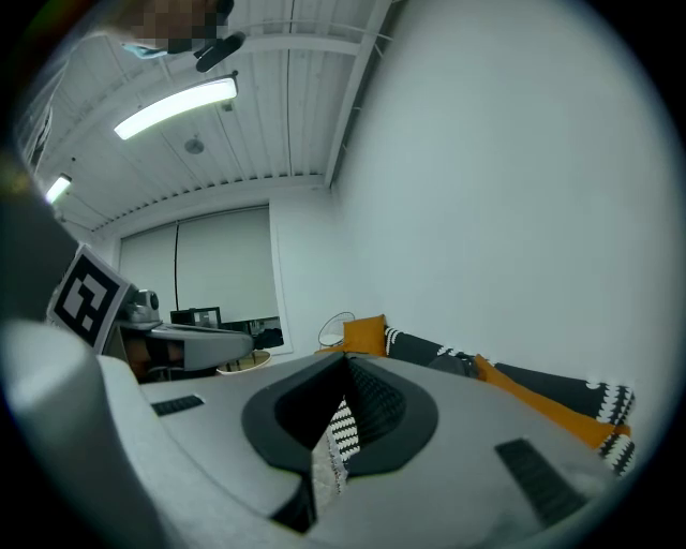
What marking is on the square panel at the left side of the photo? It has a black-and-white square marker pattern, like a fiducial tag.
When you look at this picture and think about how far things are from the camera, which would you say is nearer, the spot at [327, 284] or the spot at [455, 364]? the spot at [455, 364]
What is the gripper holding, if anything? Nothing that can be seen
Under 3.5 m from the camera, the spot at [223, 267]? yes
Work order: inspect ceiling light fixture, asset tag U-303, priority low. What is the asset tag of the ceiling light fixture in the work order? The asset tag is U-303.
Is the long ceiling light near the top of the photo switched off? No, it is glowing bright white.
